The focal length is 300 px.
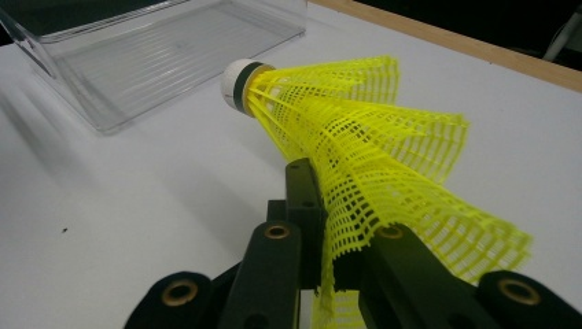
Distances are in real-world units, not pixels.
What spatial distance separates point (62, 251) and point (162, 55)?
225mm

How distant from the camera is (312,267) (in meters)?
0.079

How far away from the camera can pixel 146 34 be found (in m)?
0.352

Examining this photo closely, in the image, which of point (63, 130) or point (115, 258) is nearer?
point (115, 258)

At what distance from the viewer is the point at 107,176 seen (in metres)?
0.206

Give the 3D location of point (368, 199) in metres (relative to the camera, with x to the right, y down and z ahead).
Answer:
(0.021, 0.009, 0.080)

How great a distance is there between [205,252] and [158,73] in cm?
20.7

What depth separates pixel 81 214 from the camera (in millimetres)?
185

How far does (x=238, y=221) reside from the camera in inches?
7.23

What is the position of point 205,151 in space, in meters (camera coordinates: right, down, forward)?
(-0.064, -0.010, 0.224)

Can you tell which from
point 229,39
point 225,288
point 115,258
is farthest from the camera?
point 229,39

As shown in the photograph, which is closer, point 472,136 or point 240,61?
point 240,61

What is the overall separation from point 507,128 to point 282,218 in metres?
0.249

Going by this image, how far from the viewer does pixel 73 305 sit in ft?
0.489

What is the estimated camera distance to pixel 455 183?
0.678 ft

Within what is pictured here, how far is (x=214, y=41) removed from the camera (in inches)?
13.46

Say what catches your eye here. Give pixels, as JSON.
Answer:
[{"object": "shuttlecock", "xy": [357, 144]}]

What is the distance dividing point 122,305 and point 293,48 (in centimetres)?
28.7
